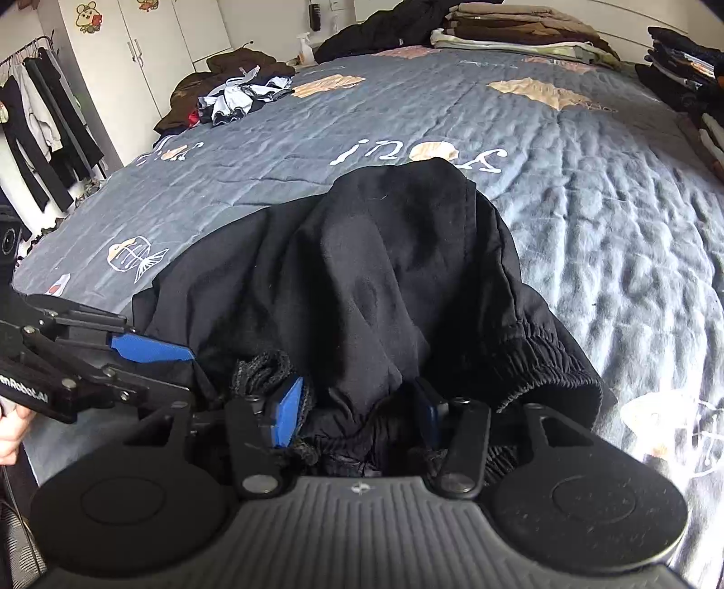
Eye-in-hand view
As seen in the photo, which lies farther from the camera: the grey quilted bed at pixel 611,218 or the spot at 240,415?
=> grey quilted bed at pixel 611,218
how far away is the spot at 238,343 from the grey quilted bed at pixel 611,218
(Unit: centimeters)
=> 30.4
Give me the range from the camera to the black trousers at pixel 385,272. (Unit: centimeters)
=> 17.4
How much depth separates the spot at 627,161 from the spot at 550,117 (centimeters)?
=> 11.2
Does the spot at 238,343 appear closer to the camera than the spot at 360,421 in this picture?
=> no
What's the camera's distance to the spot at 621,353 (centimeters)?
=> 15.2
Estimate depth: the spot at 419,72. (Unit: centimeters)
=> 66.6
